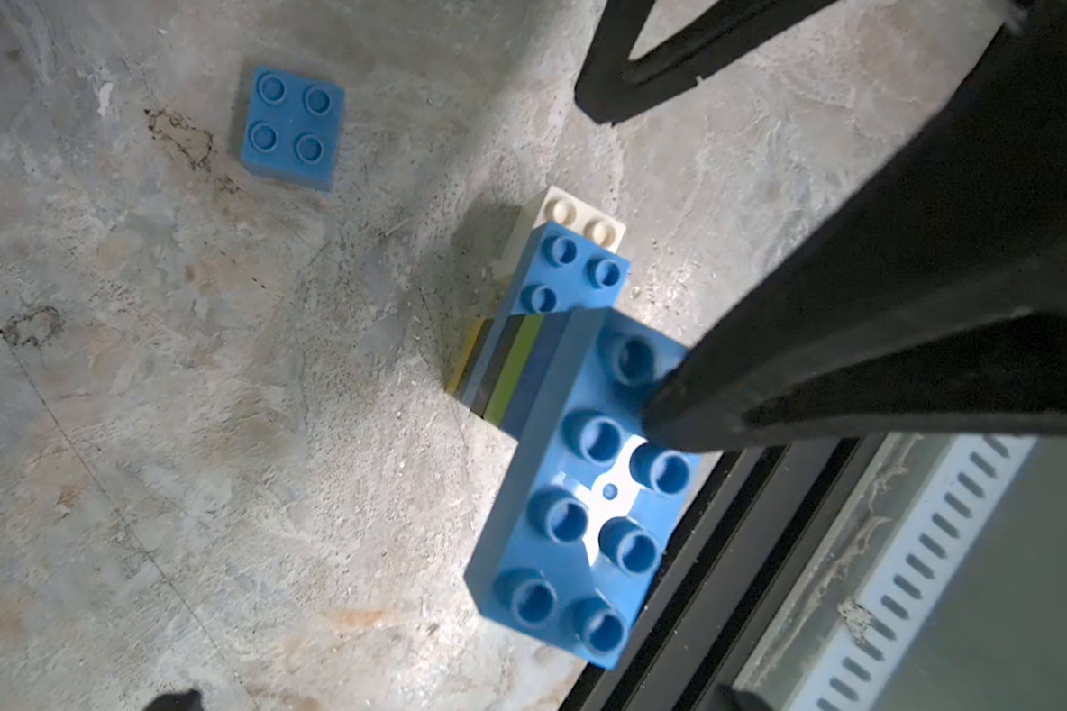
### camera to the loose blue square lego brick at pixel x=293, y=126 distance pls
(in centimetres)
21.6 cm

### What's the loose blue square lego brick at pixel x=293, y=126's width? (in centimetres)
3.3 cm

